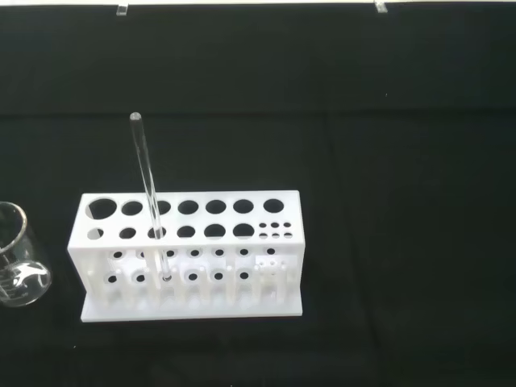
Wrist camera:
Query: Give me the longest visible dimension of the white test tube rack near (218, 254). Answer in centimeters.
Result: around 22.7 cm
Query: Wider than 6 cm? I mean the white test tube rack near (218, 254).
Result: yes
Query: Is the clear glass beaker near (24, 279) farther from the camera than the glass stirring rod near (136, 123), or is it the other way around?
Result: the clear glass beaker
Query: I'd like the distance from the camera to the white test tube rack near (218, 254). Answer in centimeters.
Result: around 56.6 cm
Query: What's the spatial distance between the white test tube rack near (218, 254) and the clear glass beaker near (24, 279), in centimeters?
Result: around 20.1 cm
